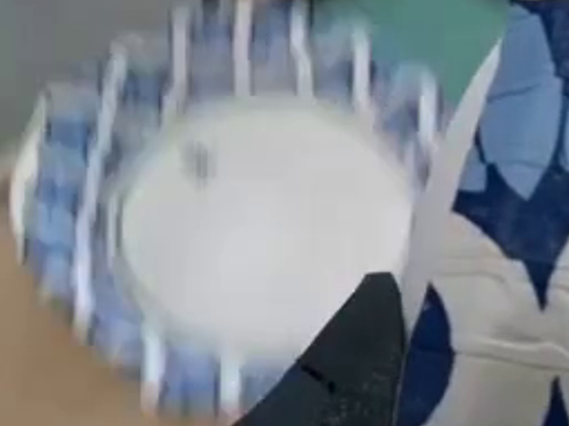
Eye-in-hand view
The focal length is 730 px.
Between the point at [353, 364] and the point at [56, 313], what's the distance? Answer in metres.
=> approx. 0.268m
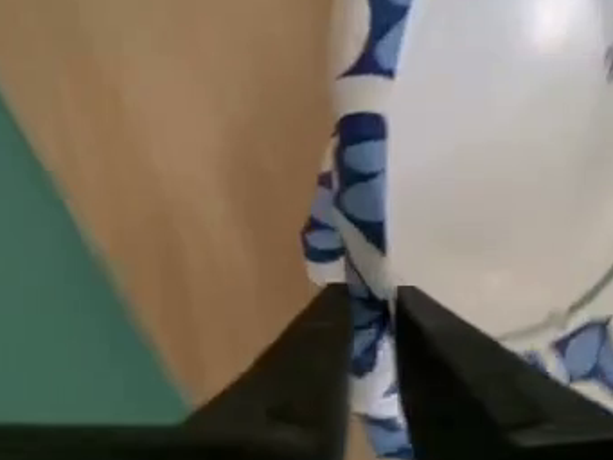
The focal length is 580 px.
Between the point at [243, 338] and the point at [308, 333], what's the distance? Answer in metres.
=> approx. 0.104m
